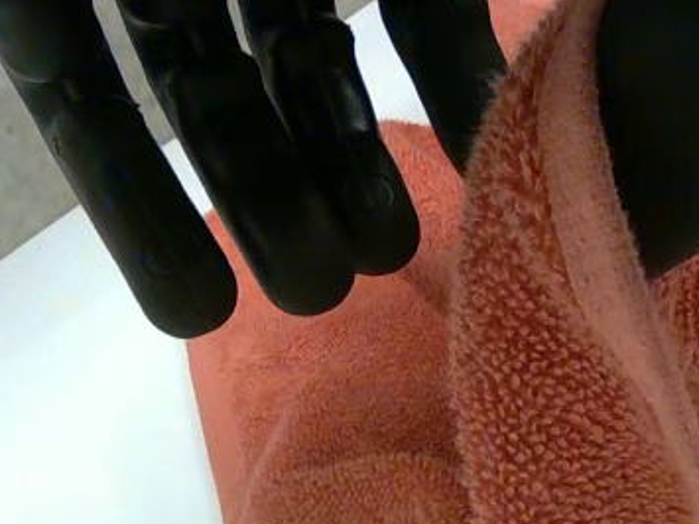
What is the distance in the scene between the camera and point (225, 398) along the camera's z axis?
28.4 cm

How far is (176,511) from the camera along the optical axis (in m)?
0.278

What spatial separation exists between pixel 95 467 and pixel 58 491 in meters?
0.018

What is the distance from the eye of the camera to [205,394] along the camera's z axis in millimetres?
296

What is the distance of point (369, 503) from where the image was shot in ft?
0.618

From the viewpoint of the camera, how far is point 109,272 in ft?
1.532

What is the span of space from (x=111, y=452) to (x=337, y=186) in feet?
0.767

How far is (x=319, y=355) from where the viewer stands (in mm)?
270

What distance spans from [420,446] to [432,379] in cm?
3.3

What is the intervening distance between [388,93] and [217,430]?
0.246 meters

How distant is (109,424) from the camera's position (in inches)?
13.50

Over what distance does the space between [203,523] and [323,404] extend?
6.8 centimetres

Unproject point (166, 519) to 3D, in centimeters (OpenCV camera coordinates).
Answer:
(-6.6, 9.4, 27.8)

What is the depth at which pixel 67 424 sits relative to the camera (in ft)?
1.177

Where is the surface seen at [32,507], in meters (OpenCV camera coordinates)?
(-0.131, 0.102, 0.320)

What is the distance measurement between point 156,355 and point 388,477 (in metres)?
0.207

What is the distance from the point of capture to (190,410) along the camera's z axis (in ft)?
1.059

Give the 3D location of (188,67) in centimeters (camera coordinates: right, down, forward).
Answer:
(-2.6, -3.1, 12.7)
